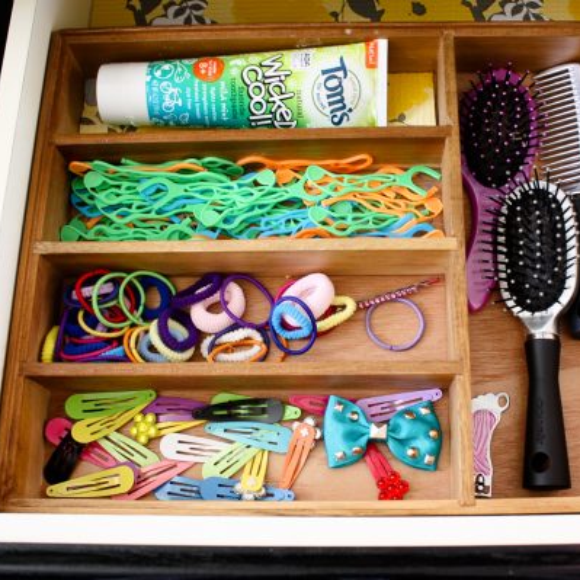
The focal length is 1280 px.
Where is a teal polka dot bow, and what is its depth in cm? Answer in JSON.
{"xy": [397, 433], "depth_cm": 69.0}
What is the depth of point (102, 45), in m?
0.723
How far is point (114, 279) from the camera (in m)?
0.717
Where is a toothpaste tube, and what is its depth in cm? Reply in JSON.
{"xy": [252, 89], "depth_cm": 71.3}
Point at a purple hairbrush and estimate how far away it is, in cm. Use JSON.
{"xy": [494, 159], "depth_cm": 72.6}
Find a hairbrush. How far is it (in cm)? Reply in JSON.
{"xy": [540, 308], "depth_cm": 69.3}
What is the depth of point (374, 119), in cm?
71.6
